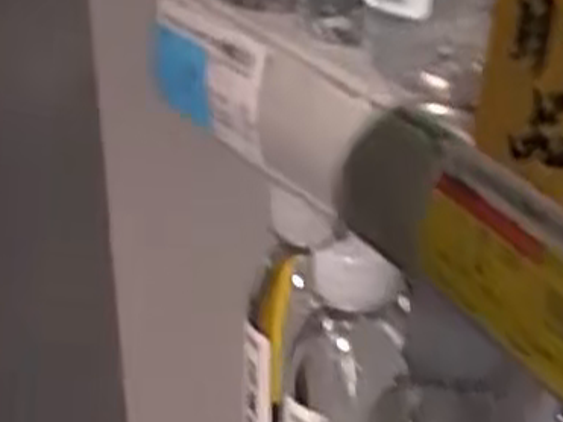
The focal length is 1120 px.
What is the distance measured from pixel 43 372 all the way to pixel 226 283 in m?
0.11

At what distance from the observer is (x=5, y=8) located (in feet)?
1.24

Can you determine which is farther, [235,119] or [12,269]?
[12,269]

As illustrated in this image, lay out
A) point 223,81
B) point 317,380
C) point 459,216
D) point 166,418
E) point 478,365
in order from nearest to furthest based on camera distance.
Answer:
point 459,216, point 478,365, point 223,81, point 317,380, point 166,418

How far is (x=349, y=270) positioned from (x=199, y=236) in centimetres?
12.3

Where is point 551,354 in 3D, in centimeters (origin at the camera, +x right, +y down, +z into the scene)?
(5.8, 3.1, 24.1)

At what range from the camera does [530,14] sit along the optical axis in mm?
236

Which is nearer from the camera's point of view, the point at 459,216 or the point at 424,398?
the point at 459,216

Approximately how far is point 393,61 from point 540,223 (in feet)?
0.42

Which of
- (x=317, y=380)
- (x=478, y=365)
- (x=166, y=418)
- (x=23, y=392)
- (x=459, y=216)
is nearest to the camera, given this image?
(x=459, y=216)

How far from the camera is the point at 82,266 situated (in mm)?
467

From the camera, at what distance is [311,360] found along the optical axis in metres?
0.41

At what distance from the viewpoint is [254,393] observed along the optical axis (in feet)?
1.49

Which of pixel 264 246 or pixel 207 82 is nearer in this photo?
pixel 207 82

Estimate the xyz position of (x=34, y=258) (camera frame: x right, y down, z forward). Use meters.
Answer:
(-0.109, 0.021, 0.497)

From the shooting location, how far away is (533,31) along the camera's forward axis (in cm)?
23.9

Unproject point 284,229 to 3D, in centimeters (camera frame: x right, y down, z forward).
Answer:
(0.1, 0.7, 41.7)

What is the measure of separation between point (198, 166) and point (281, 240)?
0.04m

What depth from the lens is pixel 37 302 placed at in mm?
519

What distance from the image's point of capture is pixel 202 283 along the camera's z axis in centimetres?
51.4

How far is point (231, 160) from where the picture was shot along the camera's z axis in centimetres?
37.8

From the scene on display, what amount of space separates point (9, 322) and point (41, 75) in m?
0.17

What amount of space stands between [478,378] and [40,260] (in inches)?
9.11
